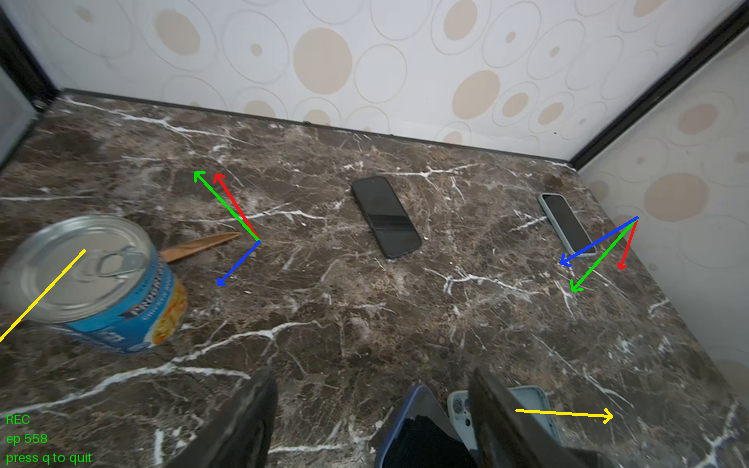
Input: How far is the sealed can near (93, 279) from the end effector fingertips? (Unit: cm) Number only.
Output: 23.8
